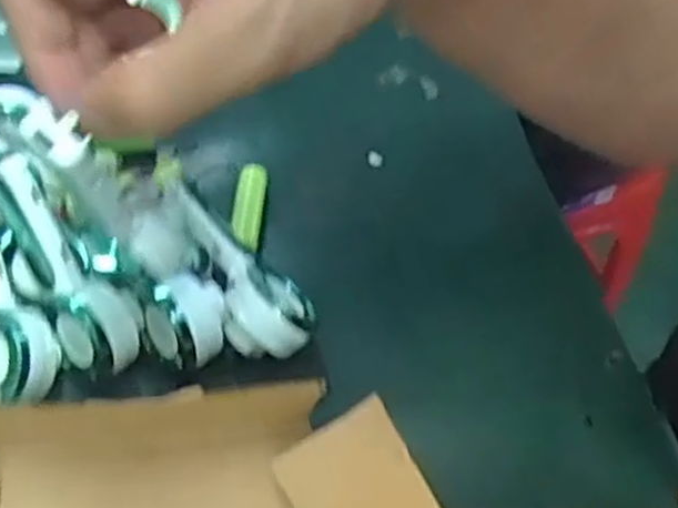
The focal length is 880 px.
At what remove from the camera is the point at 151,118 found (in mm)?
252

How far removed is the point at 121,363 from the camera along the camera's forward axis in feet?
1.150

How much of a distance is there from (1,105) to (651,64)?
0.286 metres

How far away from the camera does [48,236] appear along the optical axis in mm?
343

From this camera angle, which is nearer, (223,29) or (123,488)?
(223,29)

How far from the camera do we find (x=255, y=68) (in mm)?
242

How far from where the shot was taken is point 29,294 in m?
0.365

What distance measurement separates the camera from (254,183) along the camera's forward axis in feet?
1.390

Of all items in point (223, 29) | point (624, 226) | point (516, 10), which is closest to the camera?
point (223, 29)

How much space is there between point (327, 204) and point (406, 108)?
0.270ft

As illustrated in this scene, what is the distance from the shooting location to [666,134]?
386 mm

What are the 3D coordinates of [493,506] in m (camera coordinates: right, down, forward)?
(0.062, 0.101, 0.350)

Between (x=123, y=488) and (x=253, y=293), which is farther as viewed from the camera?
(x=253, y=293)

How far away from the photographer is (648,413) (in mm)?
379

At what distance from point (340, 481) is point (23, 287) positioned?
0.157 meters

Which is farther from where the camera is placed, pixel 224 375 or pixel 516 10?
pixel 224 375

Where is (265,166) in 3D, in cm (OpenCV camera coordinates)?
(-3.6, -4.2, 43.3)

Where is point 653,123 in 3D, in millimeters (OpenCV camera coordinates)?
(132, -55, 379)

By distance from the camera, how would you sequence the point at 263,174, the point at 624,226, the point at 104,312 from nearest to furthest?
the point at 104,312 → the point at 263,174 → the point at 624,226

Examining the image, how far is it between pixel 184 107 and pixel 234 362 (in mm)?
147

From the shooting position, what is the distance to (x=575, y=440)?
369mm

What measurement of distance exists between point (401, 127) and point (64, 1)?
0.808ft
